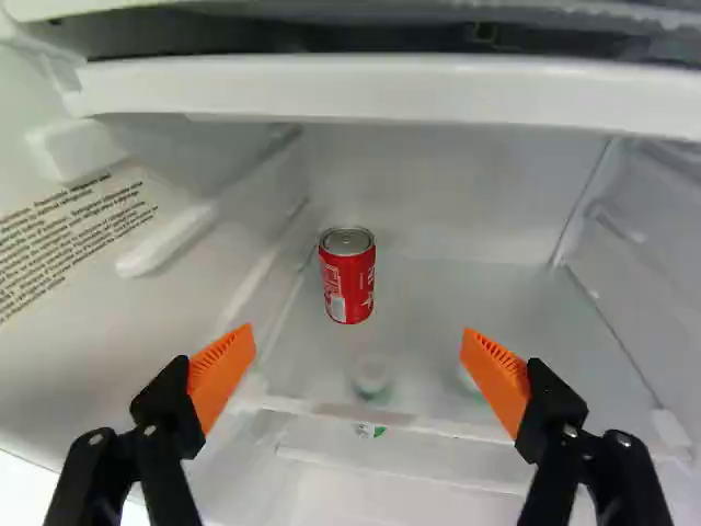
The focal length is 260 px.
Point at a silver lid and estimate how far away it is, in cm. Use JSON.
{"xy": [340, 241], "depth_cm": 25.8}
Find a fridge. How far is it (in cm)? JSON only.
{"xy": [509, 141], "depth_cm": 30.8}
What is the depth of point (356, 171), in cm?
35.8
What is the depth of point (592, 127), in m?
0.077
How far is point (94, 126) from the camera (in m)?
0.107
